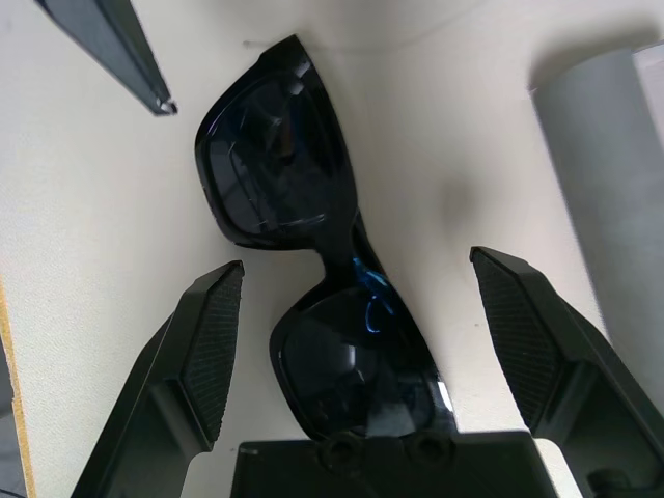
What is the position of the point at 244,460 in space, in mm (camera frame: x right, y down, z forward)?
(-12, 32, 61)

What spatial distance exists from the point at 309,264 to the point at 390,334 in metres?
0.04

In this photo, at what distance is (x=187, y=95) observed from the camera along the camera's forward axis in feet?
0.49

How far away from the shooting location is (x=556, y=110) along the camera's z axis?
0.512 feet

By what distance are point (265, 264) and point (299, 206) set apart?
24mm

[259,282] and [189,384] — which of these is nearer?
[189,384]

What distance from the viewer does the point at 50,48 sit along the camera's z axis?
0.15 m

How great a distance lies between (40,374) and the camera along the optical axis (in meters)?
0.14

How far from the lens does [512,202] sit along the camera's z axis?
15.4 cm

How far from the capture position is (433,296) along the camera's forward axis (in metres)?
0.15

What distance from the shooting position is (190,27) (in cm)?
15.2

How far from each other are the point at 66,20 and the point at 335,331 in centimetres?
11.3

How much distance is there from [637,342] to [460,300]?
0.07 meters

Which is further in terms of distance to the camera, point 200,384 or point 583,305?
point 583,305

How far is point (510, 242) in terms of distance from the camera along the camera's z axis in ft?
0.50

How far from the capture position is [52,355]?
143mm

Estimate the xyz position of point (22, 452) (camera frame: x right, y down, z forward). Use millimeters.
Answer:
(-106, 71, 141)

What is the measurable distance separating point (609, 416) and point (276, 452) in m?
0.06

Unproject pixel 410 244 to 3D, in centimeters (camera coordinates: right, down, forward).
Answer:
(3.1, -0.2, 15.1)

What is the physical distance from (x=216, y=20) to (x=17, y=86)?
0.08 metres
